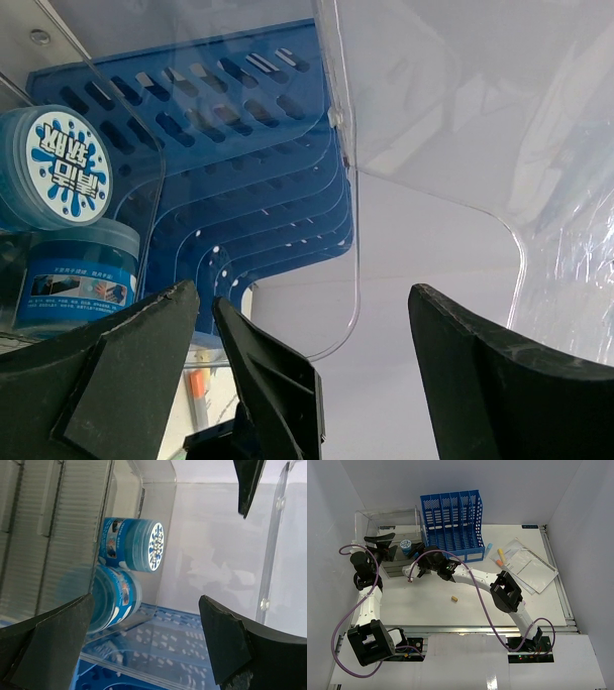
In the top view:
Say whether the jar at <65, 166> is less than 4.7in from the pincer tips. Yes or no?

No.

